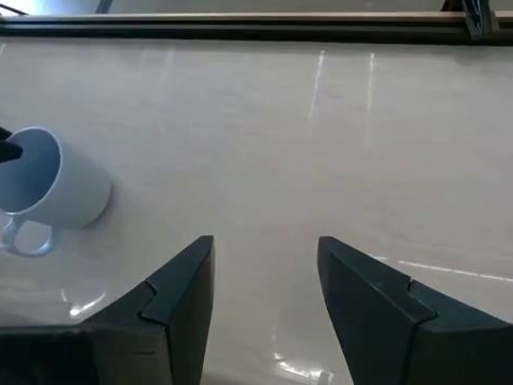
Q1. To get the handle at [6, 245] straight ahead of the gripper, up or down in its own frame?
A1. down

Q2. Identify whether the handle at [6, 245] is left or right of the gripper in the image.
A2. left

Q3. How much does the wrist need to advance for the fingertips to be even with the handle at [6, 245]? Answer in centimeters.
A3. approx. 22.6cm

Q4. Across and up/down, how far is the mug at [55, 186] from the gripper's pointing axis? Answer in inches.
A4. left by 7.3in and down by 2.0in

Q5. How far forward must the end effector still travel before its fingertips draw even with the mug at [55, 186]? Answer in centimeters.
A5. approx. 20.5cm

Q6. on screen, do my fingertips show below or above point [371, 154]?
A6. below

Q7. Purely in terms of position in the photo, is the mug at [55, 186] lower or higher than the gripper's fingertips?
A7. higher

